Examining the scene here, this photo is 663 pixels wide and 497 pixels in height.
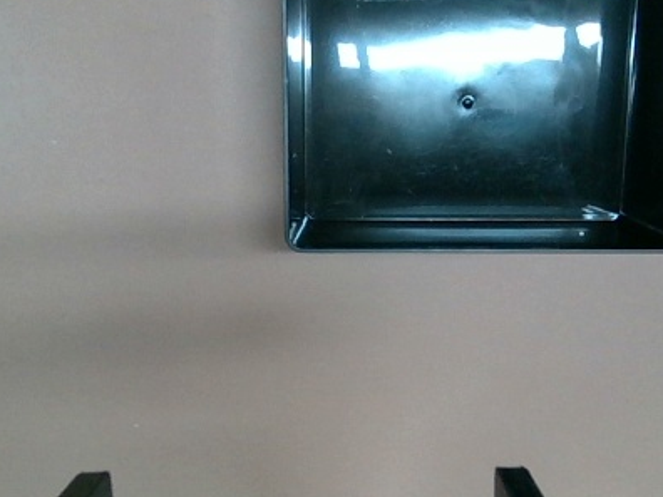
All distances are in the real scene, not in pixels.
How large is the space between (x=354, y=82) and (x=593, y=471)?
1.507ft

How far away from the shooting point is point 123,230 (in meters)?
0.622

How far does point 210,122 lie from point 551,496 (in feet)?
1.669

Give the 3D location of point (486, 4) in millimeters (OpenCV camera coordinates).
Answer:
(139, -219, 575)

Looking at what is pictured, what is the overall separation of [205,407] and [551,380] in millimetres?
348

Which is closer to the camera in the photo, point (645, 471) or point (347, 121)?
point (347, 121)

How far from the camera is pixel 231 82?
1.947 ft

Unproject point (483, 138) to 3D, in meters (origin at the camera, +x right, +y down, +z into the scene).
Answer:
(0.141, -0.103, 0.597)

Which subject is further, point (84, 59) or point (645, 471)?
point (645, 471)

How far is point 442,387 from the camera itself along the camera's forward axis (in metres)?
0.645

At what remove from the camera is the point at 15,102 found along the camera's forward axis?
601 millimetres

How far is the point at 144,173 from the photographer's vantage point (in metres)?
0.611

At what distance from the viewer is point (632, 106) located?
23.01 inches

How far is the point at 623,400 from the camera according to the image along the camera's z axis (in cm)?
64.2

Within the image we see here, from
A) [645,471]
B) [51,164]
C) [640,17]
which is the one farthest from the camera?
[645,471]

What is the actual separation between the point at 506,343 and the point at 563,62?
27.1cm

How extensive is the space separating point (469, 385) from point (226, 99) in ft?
1.191

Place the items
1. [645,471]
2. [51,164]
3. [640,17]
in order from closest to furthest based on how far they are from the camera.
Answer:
[640,17], [51,164], [645,471]

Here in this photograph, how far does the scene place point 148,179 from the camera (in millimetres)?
612

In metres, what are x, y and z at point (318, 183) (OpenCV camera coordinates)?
(-0.012, -0.061, 0.610)

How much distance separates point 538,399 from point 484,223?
0.188 m

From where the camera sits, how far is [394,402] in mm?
649
